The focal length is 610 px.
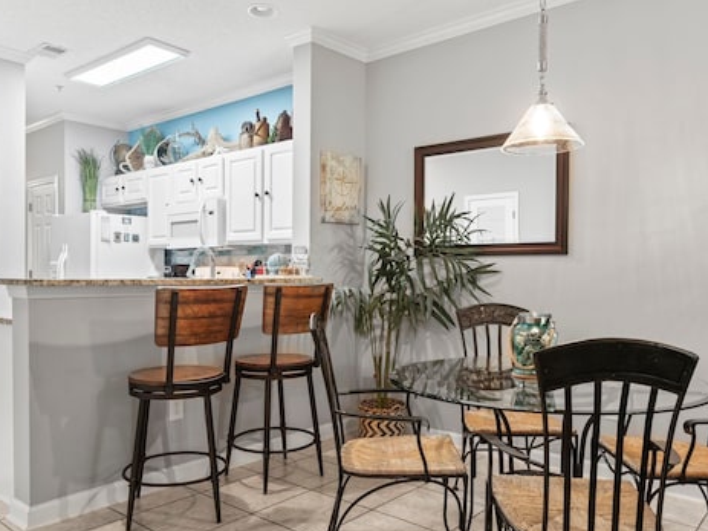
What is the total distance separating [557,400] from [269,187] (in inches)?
125

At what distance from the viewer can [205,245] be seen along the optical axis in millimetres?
5081

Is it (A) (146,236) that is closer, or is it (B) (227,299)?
(B) (227,299)

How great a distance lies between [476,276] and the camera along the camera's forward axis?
3.93 m

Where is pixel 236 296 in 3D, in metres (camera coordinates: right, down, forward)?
(-0.53, 0.14, 2.77)

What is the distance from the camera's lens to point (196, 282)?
3.21 meters

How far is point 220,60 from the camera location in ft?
15.5

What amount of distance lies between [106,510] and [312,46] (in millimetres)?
3075

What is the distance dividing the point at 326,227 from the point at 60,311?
1.96 metres

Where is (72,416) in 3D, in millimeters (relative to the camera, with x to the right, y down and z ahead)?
(-1285, 691, 2781)

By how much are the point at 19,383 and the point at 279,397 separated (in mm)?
1381

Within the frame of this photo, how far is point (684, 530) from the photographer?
2.73 m

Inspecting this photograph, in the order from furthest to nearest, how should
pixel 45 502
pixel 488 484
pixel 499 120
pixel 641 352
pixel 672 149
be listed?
1. pixel 499 120
2. pixel 672 149
3. pixel 45 502
4. pixel 488 484
5. pixel 641 352

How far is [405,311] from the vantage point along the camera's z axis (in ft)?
13.0

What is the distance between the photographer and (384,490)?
315 cm

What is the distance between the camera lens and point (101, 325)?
288 cm

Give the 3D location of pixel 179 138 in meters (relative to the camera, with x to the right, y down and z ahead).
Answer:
(-1.76, -1.28, 6.17)

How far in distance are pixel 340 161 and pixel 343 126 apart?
0.91ft

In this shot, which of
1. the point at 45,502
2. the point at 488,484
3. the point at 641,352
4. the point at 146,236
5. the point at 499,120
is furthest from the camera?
the point at 146,236

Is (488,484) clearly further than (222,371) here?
No

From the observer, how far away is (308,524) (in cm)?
273

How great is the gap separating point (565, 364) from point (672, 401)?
81cm

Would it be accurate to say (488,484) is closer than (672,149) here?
Yes
